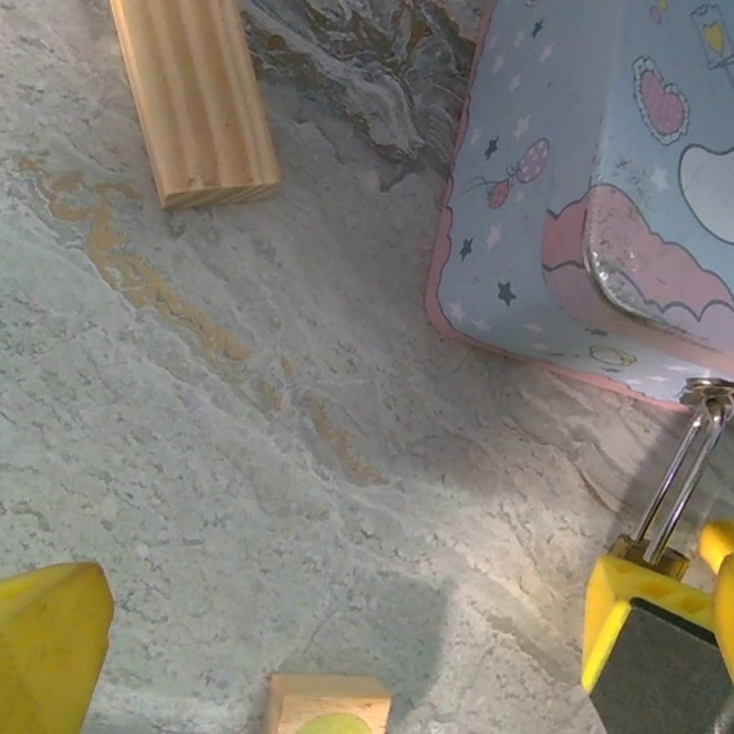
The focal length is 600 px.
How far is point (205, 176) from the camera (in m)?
0.147
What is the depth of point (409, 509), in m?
0.182
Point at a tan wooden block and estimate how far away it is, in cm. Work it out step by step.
Position in the image: (193, 98)
Endpoints: (136, 110), (255, 80)
Size in the image = sqrt((255 - 136)**2 + (110 - 80)**2) = 123 px
True size ~ 3.0 cm
Depth = focal length * true size / size in the image = 600 * 3.0 / 123 = 14.6 cm
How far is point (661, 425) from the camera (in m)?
0.231
